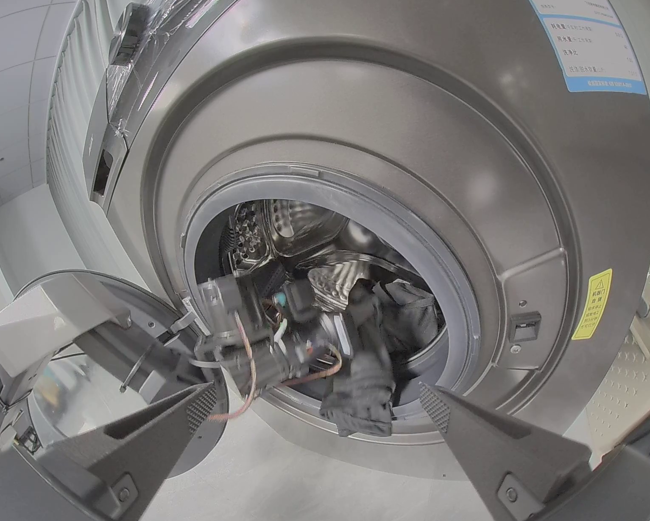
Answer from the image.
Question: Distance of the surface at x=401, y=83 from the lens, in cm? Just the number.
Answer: 8.6

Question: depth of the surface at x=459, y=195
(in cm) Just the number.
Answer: 10.5

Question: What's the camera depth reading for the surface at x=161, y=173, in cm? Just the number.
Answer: 17.8

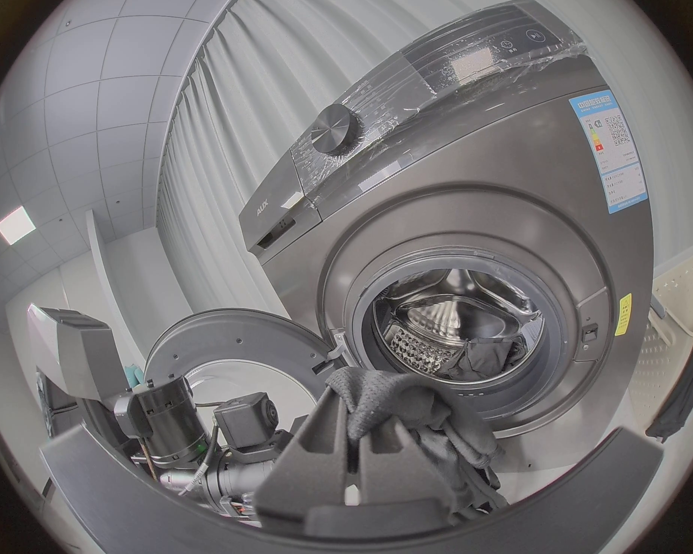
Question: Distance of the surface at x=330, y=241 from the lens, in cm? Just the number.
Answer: 26.6

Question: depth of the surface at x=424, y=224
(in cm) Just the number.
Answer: 20.3

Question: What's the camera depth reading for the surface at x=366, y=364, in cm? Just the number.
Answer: 34.5

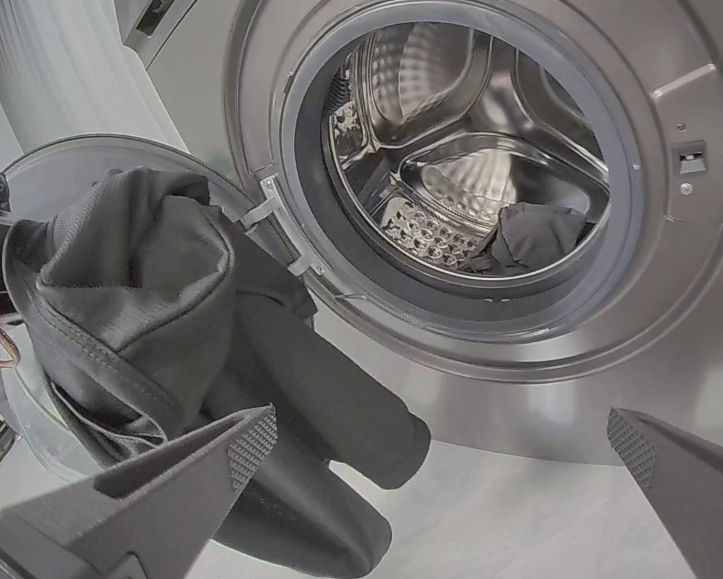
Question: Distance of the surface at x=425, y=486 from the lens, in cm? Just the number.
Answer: 57.8

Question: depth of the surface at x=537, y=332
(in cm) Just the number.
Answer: 31.8

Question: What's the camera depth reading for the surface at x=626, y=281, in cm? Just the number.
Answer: 23.3

